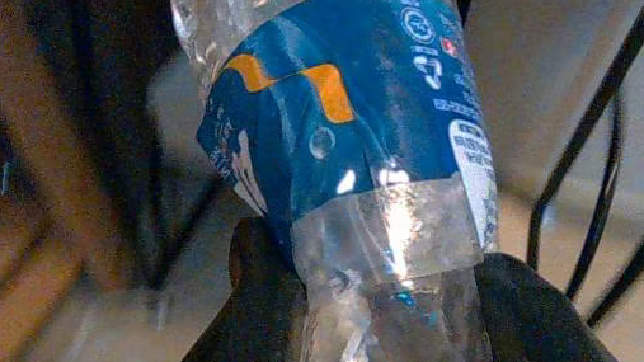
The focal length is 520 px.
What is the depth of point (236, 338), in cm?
6.8
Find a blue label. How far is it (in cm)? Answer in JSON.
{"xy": [343, 98], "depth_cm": 8.2}
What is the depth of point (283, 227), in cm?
8.7
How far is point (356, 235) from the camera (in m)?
0.081
